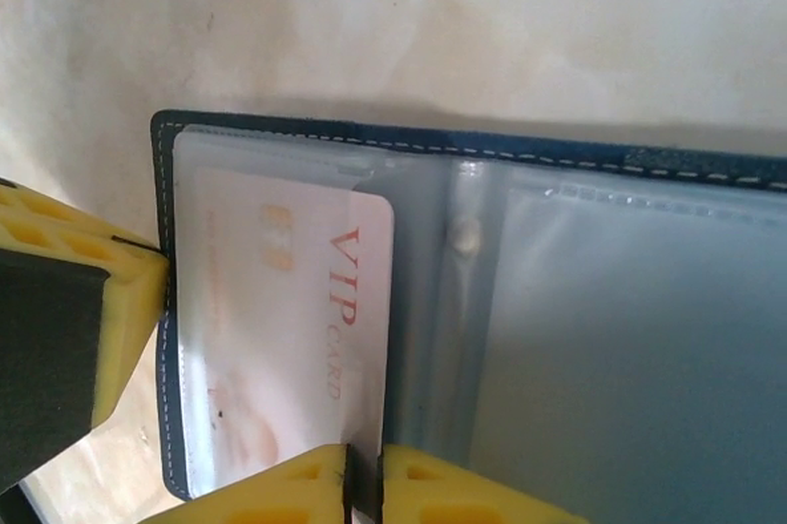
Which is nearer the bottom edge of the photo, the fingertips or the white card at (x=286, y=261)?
the fingertips
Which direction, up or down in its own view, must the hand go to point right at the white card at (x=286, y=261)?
up
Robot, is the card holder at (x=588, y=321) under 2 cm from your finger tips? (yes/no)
no
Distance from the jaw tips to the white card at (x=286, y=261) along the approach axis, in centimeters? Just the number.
2.1
